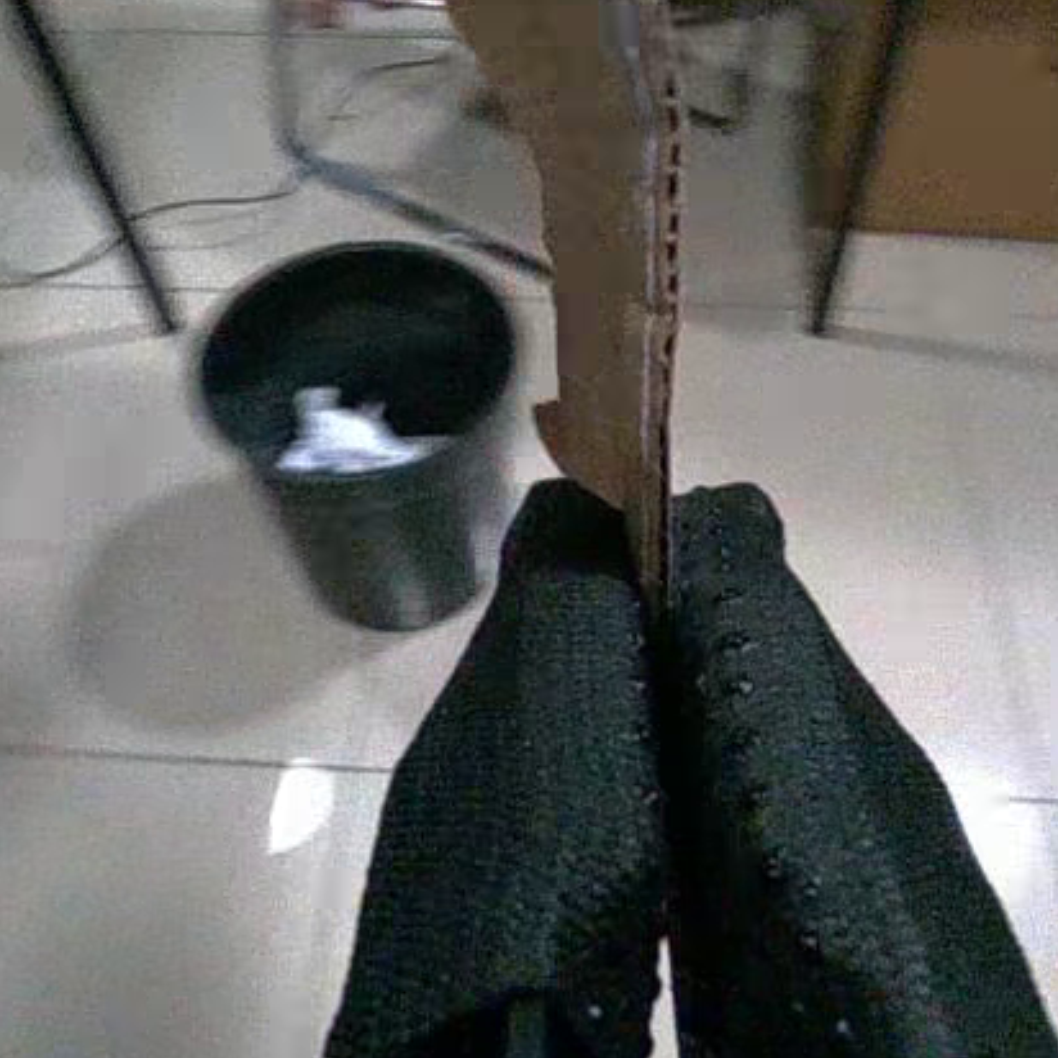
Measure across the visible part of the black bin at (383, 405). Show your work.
True span ≈ 28.5 cm
Opposite edges: (295, 262), (482, 566)
Span in pixels = √((482 − 295)² + (566 − 262)²) = 357 px
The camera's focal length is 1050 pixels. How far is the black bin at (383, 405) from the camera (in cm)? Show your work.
Distance from the camera = focal length × true span ÷ span in pixels = 1050 × 28.5 ÷ 357 = 83.8 cm
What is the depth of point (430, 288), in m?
0.847
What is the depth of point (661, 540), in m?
0.078
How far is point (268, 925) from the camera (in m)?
0.762
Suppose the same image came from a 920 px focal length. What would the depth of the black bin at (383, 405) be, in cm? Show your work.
Distance from the camera = focal length × true span ÷ span in pixels = 920 × 28.5 ÷ 357 = 73.4 cm
